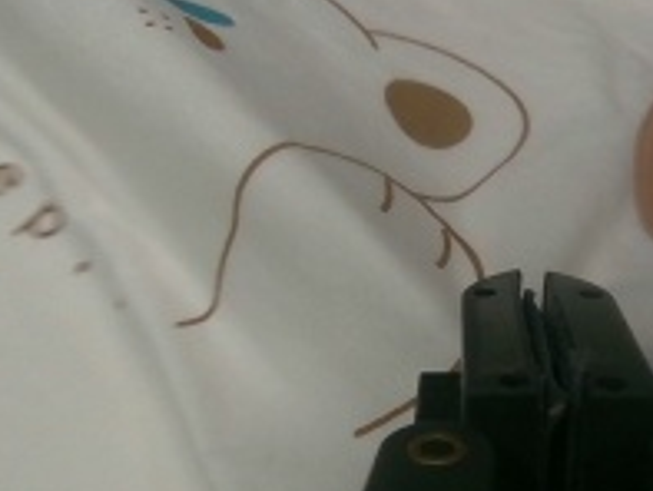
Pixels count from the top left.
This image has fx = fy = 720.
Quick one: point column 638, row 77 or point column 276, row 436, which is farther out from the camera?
point column 638, row 77
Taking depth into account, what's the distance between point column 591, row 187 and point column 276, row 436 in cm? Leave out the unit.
9.3
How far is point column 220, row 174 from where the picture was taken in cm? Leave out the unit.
14.0
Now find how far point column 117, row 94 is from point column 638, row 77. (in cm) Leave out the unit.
12.6
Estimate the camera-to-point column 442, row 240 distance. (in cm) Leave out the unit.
14.3
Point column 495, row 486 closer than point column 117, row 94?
Yes.
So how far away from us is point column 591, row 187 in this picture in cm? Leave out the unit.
15.8
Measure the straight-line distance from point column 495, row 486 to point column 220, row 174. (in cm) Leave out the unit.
8.8
